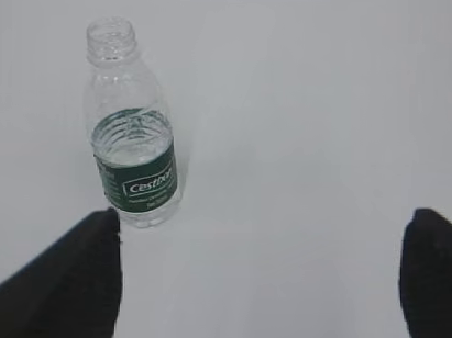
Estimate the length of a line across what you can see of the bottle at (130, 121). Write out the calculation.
Actual span ≈ 5.6 cm
Opposite edges: (87, 131), (167, 113)
Apparent span = sqrt((167 - 87)^2 + (131 - 113)^2) = 82 px
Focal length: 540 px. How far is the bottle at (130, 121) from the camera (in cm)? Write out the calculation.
Depth = focal length * actual span / apparent span = 540 * 5.6 / 82 = 36.9 cm
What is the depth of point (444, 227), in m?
0.109
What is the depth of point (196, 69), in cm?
57.2
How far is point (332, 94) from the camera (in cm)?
54.8
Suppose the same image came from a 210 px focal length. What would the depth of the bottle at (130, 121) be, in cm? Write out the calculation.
Depth = focal length * actual span / apparent span = 210 * 5.6 / 82 = 14.3 cm
